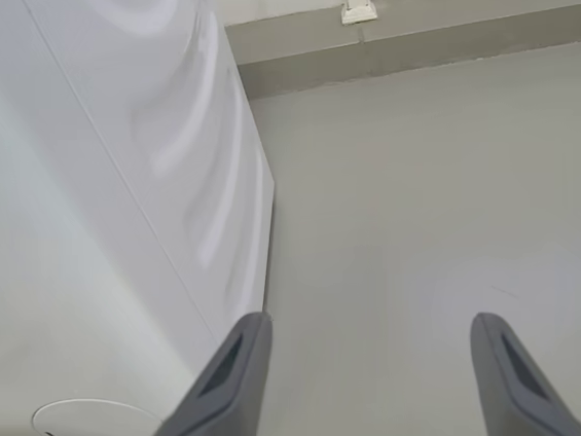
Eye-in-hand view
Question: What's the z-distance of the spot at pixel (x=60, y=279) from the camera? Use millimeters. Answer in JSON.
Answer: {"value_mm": 313}

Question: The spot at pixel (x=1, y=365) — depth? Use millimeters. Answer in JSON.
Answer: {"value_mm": 374}

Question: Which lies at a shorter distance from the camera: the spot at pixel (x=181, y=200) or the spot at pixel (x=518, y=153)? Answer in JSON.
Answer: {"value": "spot at pixel (x=181, y=200)"}

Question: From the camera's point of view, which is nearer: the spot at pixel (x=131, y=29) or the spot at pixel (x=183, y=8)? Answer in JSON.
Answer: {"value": "spot at pixel (x=131, y=29)"}

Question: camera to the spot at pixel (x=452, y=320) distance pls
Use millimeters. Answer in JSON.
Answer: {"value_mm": 509}

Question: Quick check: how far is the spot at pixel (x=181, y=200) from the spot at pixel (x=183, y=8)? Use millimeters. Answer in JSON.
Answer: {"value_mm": 190}

